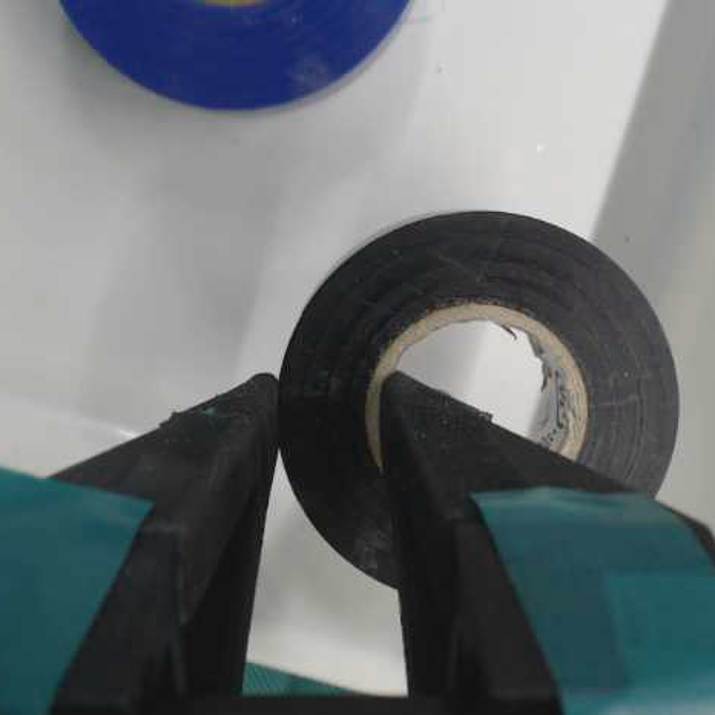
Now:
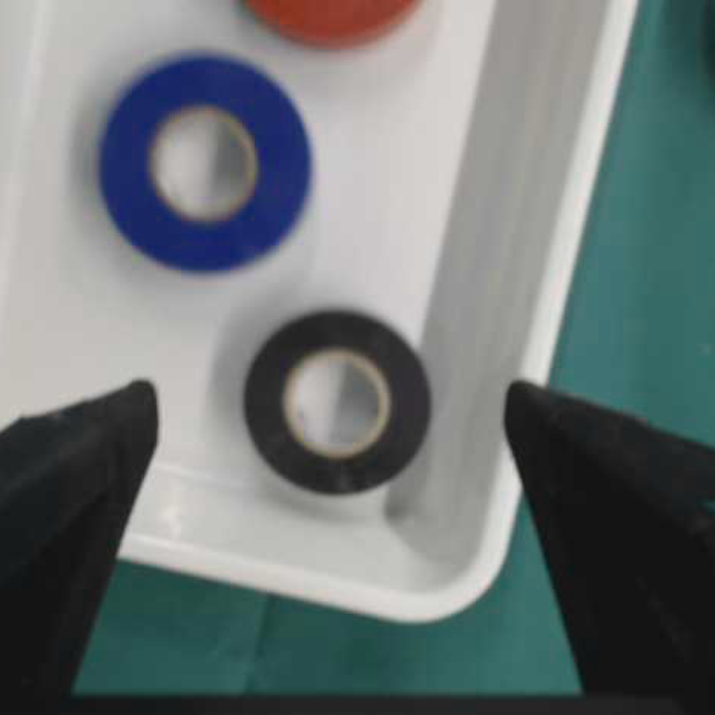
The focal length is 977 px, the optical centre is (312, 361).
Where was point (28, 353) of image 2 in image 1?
out of view
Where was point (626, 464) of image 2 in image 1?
on the gripper
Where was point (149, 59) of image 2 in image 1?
out of view
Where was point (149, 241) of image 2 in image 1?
[129, 39]
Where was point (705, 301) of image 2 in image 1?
out of view
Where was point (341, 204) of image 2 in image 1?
out of view
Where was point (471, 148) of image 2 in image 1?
out of view
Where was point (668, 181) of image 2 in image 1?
out of view
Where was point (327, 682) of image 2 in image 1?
out of view
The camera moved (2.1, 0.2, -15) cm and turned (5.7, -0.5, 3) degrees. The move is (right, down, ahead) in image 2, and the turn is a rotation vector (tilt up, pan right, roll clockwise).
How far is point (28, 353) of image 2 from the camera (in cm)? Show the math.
In image 1: out of view, so can't triangulate
Estimated depth ≈ 36.4 cm
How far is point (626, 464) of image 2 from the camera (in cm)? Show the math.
In image 1: it moves with the camera, so can't triangulate
Estimated depth ≈ 11.6 cm
